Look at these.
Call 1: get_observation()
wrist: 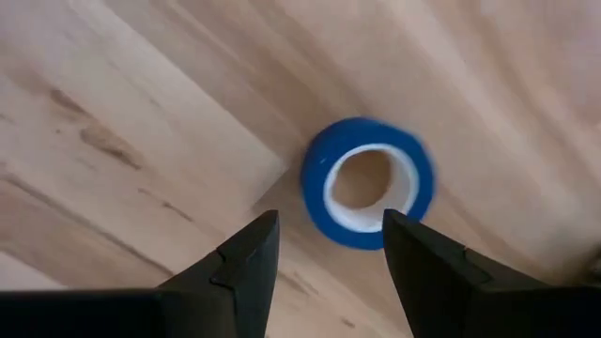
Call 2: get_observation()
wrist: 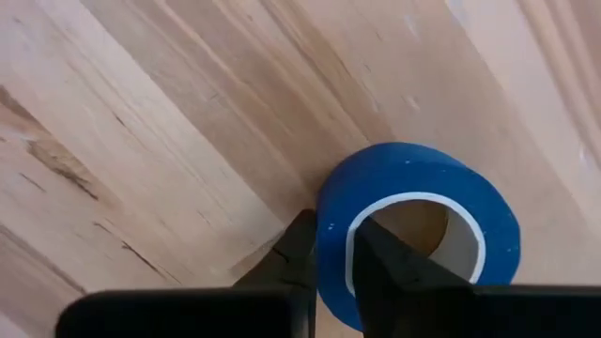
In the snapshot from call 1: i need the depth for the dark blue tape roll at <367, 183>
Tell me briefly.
166 mm from the camera.
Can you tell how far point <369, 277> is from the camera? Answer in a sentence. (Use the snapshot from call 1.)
That's 183 mm.
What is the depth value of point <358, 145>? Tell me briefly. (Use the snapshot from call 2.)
Looks like 106 mm.
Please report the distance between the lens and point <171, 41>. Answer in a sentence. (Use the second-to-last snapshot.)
Its depth is about 137 mm.
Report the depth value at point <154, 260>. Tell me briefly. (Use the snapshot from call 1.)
Depth: 165 mm.
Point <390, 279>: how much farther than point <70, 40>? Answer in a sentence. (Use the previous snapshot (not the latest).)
It's 52 mm farther away.
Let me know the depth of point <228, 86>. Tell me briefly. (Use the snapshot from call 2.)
102 mm from the camera.
